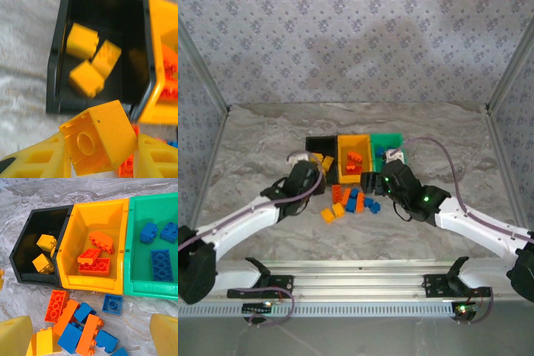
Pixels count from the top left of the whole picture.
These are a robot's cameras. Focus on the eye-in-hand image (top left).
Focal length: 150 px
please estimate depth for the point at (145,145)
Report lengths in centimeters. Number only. 7.3
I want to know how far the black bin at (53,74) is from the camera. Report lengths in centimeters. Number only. 14.6
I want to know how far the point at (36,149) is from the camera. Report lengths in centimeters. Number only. 7.3
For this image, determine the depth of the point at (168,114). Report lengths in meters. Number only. 0.193
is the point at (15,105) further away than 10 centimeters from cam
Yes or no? Yes.
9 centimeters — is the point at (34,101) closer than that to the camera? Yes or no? No.
